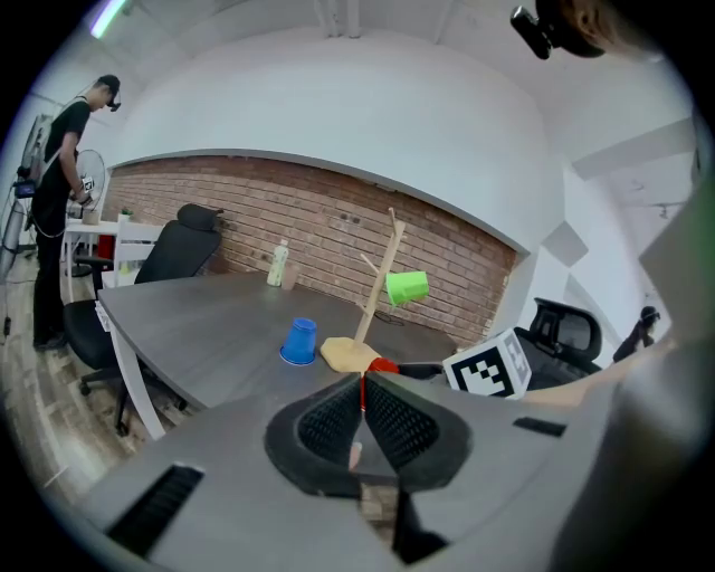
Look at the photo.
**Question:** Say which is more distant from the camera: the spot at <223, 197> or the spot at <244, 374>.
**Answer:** spot at <223, 197>

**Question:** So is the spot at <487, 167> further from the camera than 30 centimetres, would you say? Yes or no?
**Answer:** yes

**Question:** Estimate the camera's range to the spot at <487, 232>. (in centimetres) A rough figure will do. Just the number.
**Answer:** 89

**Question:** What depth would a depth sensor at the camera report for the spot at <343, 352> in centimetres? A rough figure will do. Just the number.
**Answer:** 40

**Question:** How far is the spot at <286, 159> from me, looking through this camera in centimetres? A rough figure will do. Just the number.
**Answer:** 80

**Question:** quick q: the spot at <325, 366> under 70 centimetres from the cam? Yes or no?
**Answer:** yes

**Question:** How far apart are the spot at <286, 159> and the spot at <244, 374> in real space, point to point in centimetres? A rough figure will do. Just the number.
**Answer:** 108

